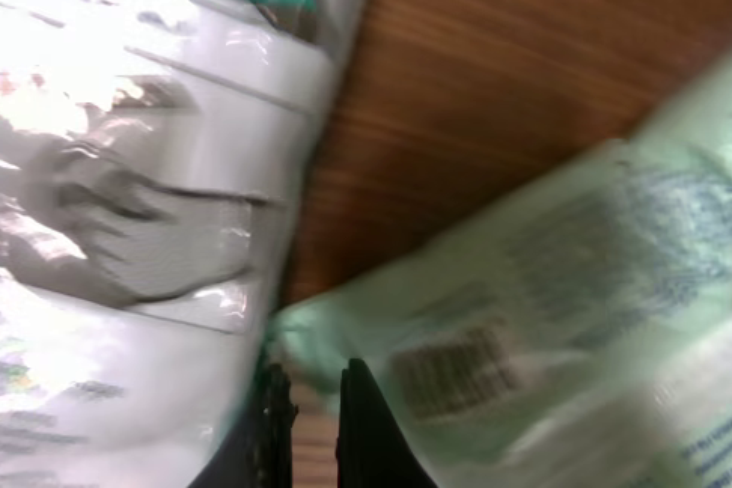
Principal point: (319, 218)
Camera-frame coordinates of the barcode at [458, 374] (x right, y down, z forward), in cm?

(3.0, 3.3, 10.3)

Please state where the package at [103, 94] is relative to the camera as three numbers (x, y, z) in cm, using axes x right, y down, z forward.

(-3.0, -1.7, 6.7)

